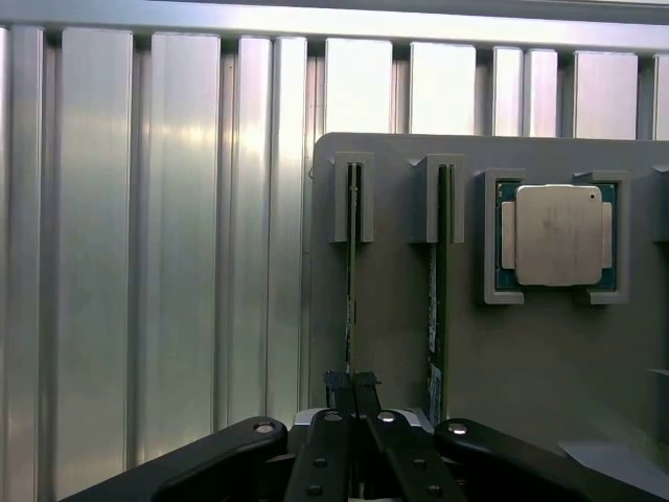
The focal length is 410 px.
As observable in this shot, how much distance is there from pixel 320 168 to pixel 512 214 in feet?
0.281

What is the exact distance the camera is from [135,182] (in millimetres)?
189

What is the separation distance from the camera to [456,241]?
16.2 cm

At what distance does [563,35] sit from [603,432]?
0.189 metres

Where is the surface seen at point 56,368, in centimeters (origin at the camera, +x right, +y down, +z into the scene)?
(-12.6, 5.2, 18.6)

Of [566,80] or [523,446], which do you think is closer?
[523,446]

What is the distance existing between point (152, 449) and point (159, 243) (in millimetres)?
95

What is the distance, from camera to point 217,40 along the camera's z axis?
0.188 m

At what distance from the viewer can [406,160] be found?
0.608 feet

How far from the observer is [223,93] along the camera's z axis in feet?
0.630

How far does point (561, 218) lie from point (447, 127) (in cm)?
6.5

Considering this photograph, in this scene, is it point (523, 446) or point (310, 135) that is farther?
point (310, 135)

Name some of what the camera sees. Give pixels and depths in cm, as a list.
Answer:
- ram (352, 303): 16.7 cm
- processor (559, 235): 17.4 cm
- ribbed aluminium bench (158, 263): 18.8 cm
- grey holder (397, 346): 18.5 cm

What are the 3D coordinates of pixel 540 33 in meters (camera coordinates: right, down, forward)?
(0.099, -0.106, 0.195)

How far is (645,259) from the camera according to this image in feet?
0.624

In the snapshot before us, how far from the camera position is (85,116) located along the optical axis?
18.5cm

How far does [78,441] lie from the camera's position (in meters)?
0.186
